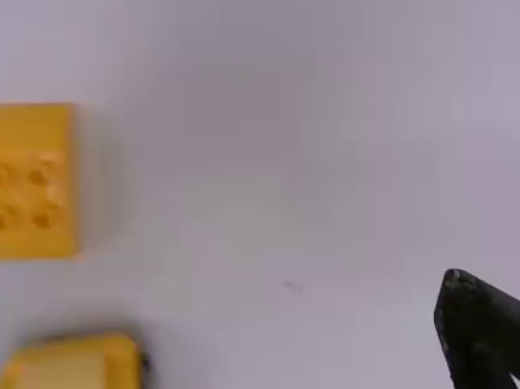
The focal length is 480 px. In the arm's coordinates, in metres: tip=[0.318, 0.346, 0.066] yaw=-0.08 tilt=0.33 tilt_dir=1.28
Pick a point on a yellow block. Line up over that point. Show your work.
Yellow block: pixel (92, 373)
Going straight down, the gripper lands at: (188, 178)
Offset right in the picture ≈ -0.037 m
Offset up in the picture ≈ -0.066 m
Picture right, in the arm's axes = (cos(yaw), sin(yaw)) = (cos(-0.08), sin(-0.08)) = (0.997, -0.080)
Picture up, in the arm's axes = (-sin(yaw), cos(yaw)) = (0.080, 0.997)
Move = offset right · picture right + offset up · picture up = -0.037 · (0.997, -0.080) + (-0.066) · (0.080, 0.997) = (-0.042, -0.063) m
New position = tip + move = (0.318, 0.346) + (-0.042, -0.063) = (0.276, 0.283) m
Length of the move = √((-0.042)² + (-0.063)²) = 0.076 m
Lined up already (within 0.02 m)? 0.076 ≥ 0.02, so no
